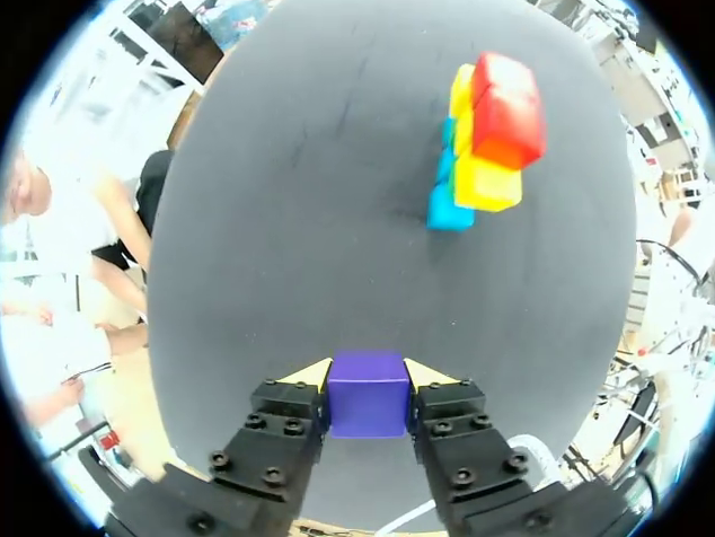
the spot at <293, 106> depth (from camera):
201 millimetres
the spot at <456, 258> z distance from camera:
196 millimetres
distance from camera to the spot at <337, 133>:
199 millimetres
range to the spot at <358, 167>:
199 millimetres
the spot at <309, 299> to the spot at <293, 106> straight line:
199 millimetres
